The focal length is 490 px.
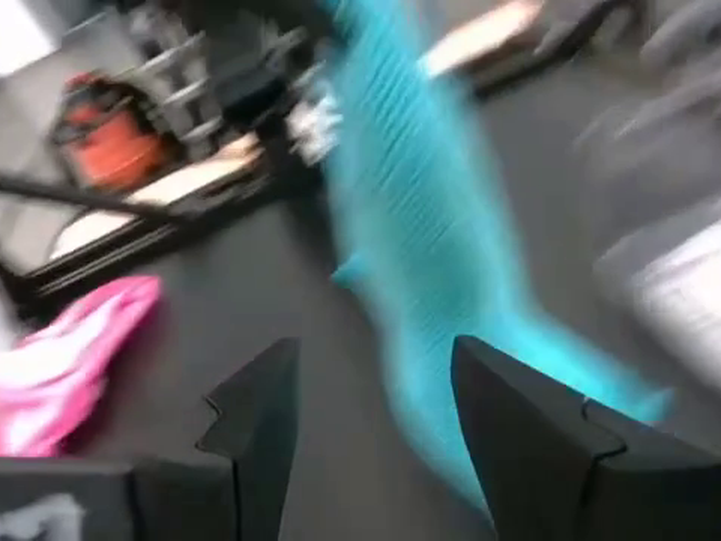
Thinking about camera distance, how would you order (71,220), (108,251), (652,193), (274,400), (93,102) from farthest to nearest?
1. (93,102)
2. (71,220)
3. (108,251)
4. (652,193)
5. (274,400)

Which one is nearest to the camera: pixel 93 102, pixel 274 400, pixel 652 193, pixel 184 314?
pixel 274 400

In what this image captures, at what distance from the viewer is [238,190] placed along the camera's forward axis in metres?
0.569

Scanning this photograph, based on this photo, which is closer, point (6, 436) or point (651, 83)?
point (6, 436)

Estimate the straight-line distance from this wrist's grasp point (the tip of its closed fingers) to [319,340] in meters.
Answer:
0.298

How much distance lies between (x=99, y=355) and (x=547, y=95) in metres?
0.521

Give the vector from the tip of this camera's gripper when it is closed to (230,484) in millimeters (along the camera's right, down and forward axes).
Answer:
(-18, 5, -55)

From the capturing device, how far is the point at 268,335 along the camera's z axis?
16.67 inches

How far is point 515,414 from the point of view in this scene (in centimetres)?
7.7

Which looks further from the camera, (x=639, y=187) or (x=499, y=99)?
(x=499, y=99)

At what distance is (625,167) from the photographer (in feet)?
1.386

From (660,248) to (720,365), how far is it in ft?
0.330

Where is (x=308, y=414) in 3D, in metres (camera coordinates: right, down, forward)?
(-0.039, 0.107, 0.358)

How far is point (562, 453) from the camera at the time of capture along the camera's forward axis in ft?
0.216

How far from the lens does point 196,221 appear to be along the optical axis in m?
0.557

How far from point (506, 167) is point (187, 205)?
35.4cm

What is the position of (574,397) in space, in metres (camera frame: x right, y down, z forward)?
(0.033, 0.019, 0.076)

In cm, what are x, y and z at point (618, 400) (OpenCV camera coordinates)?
(15.3, 7.8, 29.8)

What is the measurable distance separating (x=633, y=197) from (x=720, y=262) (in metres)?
0.101

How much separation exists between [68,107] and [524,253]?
8.497 feet

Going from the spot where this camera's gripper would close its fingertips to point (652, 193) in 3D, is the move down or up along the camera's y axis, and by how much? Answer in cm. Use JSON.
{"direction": "up", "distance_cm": 8.0}

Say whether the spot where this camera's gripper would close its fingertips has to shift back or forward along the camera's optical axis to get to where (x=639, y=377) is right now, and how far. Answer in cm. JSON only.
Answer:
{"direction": "forward", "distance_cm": 19.5}

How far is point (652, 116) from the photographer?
1.487 feet

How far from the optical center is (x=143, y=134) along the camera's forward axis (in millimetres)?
2395

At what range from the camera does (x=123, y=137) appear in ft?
7.652

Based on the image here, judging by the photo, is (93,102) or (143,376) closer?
(143,376)

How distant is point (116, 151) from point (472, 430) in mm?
2641
